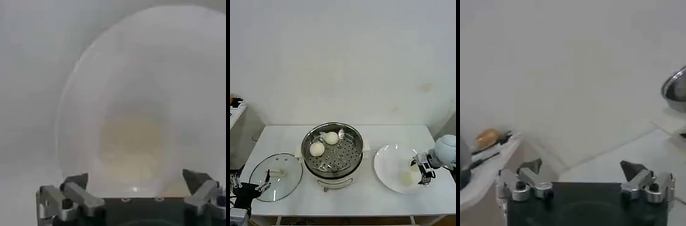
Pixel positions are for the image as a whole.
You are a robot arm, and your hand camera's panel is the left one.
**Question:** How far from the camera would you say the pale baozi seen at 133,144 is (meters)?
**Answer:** about 0.29 m

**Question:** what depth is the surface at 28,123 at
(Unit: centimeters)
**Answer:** about 27 cm

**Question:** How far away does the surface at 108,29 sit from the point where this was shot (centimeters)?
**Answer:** about 28 cm

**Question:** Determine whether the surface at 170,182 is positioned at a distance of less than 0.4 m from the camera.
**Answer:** yes

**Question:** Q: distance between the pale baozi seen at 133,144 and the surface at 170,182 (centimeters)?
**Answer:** about 7 cm

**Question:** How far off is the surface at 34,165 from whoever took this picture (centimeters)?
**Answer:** about 27 cm

